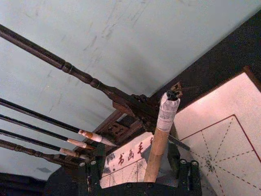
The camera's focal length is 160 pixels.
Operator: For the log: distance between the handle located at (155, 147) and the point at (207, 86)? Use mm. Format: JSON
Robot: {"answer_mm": 166}
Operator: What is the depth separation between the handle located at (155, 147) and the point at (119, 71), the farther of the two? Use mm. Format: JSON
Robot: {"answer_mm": 187}
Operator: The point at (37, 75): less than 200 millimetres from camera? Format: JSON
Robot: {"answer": false}
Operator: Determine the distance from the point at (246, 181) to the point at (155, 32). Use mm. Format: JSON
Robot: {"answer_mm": 248}
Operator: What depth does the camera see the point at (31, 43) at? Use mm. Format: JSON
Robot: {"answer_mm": 179}
